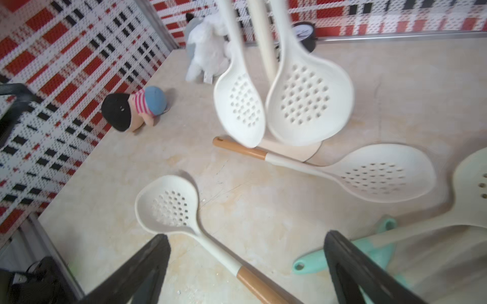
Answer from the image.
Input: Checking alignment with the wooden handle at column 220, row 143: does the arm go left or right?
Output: Left.
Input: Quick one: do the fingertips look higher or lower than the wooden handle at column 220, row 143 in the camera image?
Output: Lower.
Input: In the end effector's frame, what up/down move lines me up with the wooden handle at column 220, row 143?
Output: Down: 6.3 centimeters.
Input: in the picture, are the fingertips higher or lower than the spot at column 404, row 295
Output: Higher.
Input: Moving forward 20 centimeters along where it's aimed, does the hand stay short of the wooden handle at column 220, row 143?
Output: Yes.
